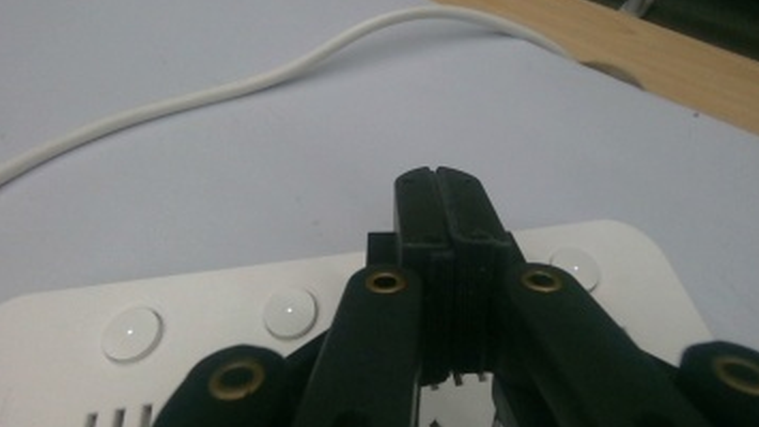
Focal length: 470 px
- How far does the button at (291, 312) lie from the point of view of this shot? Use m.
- 0.13 m
